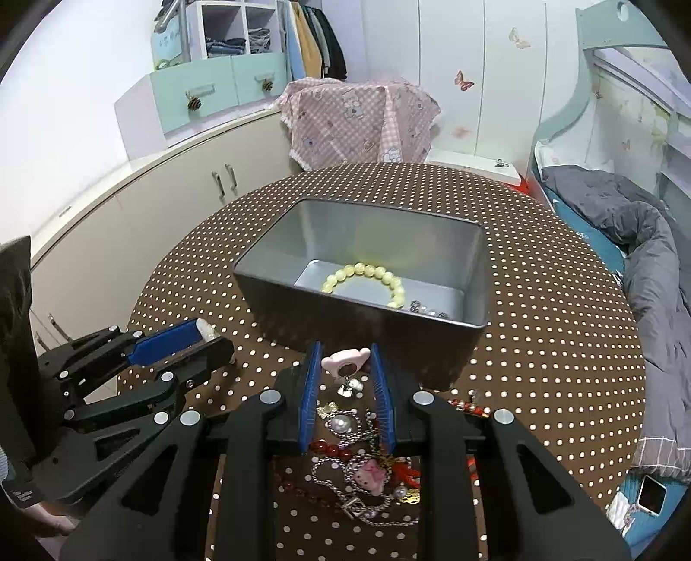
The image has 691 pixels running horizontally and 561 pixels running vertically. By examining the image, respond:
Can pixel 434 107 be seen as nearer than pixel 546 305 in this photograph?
No

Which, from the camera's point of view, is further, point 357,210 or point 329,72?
point 329,72

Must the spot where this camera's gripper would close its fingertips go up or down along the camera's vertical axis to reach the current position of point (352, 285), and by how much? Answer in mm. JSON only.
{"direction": "up", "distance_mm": 33}

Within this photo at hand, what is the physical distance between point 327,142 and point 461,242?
3.473 feet

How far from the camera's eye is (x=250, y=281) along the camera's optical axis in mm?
144

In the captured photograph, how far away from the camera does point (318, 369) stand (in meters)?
0.099

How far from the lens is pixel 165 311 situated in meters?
0.217

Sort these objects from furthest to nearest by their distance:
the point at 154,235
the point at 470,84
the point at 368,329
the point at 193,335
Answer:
the point at 470,84 → the point at 154,235 → the point at 193,335 → the point at 368,329

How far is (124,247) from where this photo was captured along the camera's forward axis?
1.748 feet

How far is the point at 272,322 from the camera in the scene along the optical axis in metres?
0.167

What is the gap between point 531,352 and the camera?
159 millimetres

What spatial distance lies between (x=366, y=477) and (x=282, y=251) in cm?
16.2

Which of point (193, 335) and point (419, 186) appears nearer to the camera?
point (193, 335)

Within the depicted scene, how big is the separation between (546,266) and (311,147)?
1114 mm

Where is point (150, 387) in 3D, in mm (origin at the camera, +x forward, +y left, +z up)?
(93, 90, -50)

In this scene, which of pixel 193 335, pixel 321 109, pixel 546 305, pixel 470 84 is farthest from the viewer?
pixel 470 84

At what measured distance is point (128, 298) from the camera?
571mm

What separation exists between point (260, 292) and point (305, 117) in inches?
44.35

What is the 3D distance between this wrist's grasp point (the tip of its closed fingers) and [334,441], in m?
0.056

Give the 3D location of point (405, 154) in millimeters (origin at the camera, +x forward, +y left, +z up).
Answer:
(1016, -257, 535)

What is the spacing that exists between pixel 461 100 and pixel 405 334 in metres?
1.714

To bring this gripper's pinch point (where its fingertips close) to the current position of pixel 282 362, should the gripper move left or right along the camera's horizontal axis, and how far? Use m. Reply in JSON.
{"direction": "left", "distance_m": 0.044}

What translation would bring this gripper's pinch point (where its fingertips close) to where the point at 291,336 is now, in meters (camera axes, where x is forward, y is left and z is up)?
(0.040, 0.035, 0.001)

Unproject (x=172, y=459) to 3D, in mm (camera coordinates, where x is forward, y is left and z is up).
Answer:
(50, 47, -49)

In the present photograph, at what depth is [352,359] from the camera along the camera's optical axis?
4.65 inches

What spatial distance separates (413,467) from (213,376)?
0.482ft

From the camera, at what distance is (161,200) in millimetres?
612
